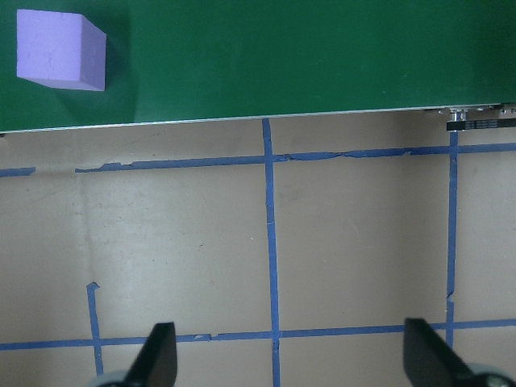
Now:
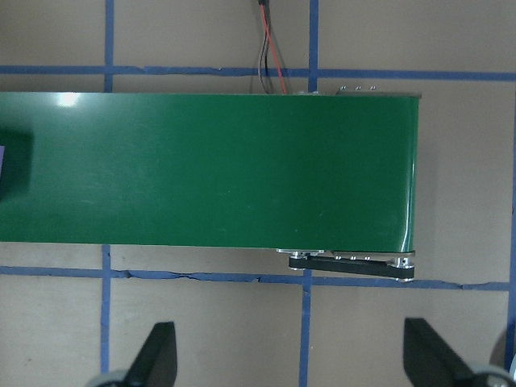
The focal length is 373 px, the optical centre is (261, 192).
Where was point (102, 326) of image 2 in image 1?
[268, 208]
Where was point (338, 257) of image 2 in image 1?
[503, 112]
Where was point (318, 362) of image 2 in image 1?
[465, 223]
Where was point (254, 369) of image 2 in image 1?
[408, 234]
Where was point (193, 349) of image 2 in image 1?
[352, 221]
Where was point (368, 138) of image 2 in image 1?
out of view
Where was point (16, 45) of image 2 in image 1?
out of view
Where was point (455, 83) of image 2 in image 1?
out of view
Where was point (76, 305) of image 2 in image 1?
[243, 190]
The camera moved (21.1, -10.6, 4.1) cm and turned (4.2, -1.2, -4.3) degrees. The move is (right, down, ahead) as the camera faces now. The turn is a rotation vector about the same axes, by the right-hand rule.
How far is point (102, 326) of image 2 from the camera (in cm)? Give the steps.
Match in image 1: (268, 208)
Lens distortion: small
Corrected for the turn = (268, 208) rotated by (-4.2, 1.2, 4.3) degrees = (274, 236)
Disparity in x = 274 - 102 = 172 px
Pixels from centre = 274 - 261 = 13 px
Depth = (focal length * move right - pixels from centre * move ahead) / disparity = (373 * 21.1 - 13 * 4.1) / 172 = (7870.3 - 53.3) / 172 = 7817 / 172 = 45.4 cm
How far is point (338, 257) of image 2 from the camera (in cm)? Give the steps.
Match in image 1: (503, 112)
Lens distortion: small
Corrected for the turn = (503, 112) rotated by (-4.2, 1.2, 4.3) degrees = (516, 158)
Disparity in x = 516 - 338 = 178 px
Pixels from centre = 516 - 261 = 255 px
Depth = (focal length * move right - pixels from centre * move ahead) / disparity = (373 * 21.1 - 255 * 4.1) / 178 = (7870.3 - 1045.5) / 178 = 6824.8 / 178 = 38.3 cm
